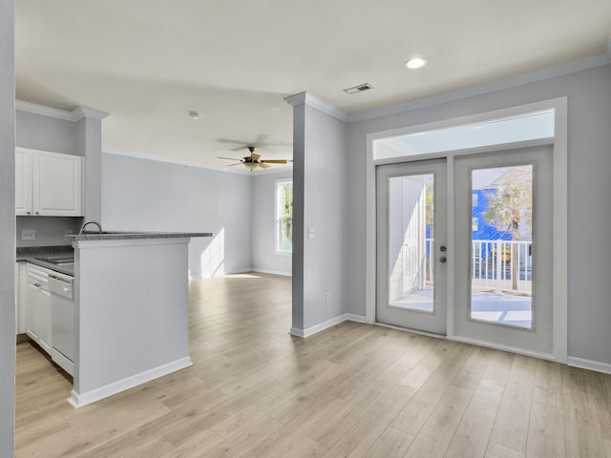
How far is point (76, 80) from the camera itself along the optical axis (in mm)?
3398

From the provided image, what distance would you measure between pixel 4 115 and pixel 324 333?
358 centimetres

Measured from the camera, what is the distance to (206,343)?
3570 mm

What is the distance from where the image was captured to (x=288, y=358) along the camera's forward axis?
318 cm

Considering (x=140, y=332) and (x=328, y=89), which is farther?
(x=328, y=89)

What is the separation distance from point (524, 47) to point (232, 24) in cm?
236

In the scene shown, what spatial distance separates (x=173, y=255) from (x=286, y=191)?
5.84 meters

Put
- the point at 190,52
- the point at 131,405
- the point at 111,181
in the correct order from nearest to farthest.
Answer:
the point at 131,405 < the point at 190,52 < the point at 111,181

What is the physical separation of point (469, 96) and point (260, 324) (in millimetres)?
3576

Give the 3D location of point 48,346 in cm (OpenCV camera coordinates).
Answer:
(-235, 108, 305)

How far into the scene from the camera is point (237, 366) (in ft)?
9.80

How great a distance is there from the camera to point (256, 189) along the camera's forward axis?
9102 millimetres

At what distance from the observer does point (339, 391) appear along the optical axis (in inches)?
100

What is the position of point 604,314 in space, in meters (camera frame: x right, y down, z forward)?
(2.57, 0.73, 2.87)

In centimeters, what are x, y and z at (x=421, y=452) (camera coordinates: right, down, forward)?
(65, 125, 187)

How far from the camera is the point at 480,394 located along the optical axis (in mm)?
2504

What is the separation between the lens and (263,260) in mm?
8984

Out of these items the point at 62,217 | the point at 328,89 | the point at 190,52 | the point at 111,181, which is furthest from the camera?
the point at 111,181

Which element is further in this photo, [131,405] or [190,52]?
[190,52]

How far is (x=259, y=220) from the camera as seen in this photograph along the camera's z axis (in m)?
9.05

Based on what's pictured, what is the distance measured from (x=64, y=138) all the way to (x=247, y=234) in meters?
5.19

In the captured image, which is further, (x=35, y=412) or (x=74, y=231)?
(x=74, y=231)

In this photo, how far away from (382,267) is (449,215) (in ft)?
3.45
